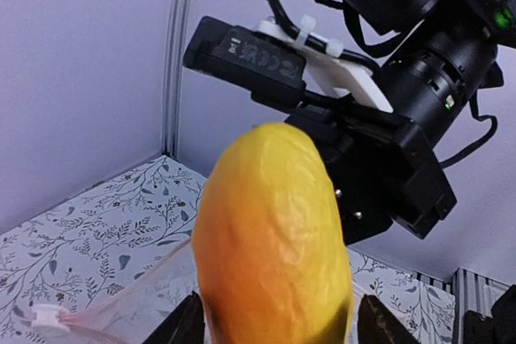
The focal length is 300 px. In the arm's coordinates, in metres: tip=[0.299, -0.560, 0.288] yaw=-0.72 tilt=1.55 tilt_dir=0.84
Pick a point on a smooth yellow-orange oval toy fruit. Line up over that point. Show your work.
Smooth yellow-orange oval toy fruit: pixel (270, 250)
Going straight down, the gripper lands at: (281, 310)
Offset right in the picture ≈ -0.008 m
Offset up in the picture ≈ 0.002 m
Picture right, in the arm's axes = (cos(yaw), sin(yaw)) = (cos(-0.72), sin(-0.72)) = (0.752, -0.659)
Picture up, in the arm's axes = (-sin(yaw), cos(yaw)) = (0.659, 0.752)
Move = offset right · picture right + offset up · picture up = -0.008 · (0.752, -0.659) + 0.002 · (0.659, 0.752) = (-0.005, 0.007) m
Target = tip + move = (0.299, -0.560) + (-0.005, 0.007) = (0.294, -0.553) m
Distance to move = √((-0.005)² + 0.007²) = 0.009 m
Lined up before the move (within 0.02 m)? 0.009 < 0.02, so yes
